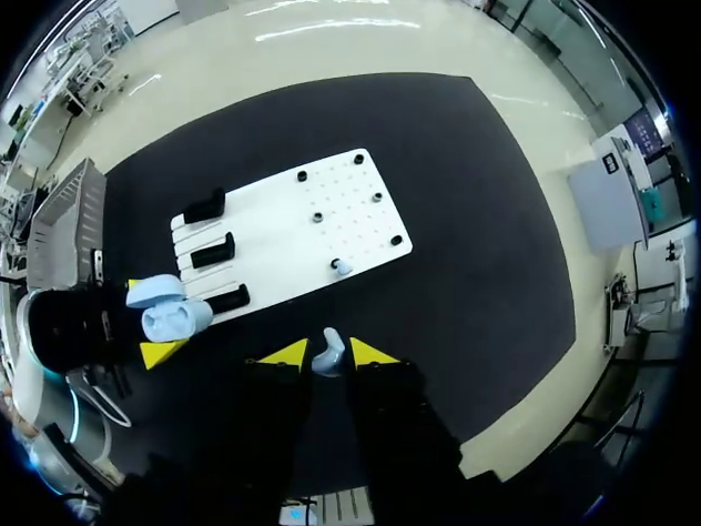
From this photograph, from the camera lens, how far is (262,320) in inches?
10.21

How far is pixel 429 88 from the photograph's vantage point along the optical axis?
1.174ft

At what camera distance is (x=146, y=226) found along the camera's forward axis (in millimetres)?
252

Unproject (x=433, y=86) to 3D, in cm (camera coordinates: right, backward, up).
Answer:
(17.9, -36.1, 36.3)

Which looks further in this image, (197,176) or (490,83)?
(490,83)

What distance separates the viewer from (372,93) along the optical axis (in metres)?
0.33

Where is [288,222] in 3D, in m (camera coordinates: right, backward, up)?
(-0.075, -0.278, 0.050)

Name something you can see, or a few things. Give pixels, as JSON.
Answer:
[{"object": "white earbud", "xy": [326, 353]}]

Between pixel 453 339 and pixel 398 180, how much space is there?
0.23 meters

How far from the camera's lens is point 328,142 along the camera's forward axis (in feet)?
1.00

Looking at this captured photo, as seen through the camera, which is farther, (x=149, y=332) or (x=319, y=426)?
(x=319, y=426)

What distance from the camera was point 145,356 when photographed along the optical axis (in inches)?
4.17

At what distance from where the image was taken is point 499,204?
33.0 centimetres

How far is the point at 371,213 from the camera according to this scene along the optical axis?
0.29 metres

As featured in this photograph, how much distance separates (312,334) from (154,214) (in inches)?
11.57

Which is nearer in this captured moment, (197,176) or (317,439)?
(317,439)

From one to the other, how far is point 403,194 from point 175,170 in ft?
1.15

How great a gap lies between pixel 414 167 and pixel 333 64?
0.31m
